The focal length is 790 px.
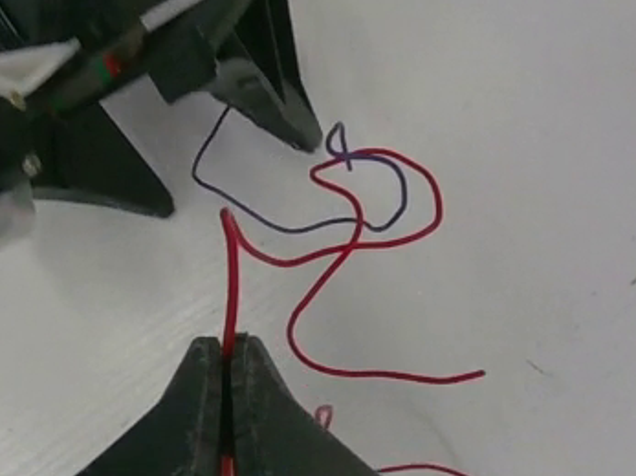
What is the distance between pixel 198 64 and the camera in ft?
0.815

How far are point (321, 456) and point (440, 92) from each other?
1.112 ft

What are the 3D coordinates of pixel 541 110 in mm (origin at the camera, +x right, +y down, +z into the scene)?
(109, -64, 409)

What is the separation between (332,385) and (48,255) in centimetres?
15.6

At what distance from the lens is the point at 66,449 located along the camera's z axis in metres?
0.373

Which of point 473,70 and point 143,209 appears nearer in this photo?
point 143,209

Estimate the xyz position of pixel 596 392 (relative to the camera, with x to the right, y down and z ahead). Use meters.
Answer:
(0.131, 0.074, 0.392)

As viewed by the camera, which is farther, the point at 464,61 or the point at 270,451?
the point at 464,61

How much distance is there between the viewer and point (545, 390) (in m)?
0.391

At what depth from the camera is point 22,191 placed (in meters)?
0.219

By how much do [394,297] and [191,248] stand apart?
0.103 metres

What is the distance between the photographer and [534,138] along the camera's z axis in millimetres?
407

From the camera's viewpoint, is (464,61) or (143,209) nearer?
(143,209)

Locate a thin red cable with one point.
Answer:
(354, 246)

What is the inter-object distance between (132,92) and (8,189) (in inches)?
7.63

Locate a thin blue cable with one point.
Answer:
[286, 231]

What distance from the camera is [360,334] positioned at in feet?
1.275

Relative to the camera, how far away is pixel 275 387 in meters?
0.113

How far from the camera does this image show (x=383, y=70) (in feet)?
1.334
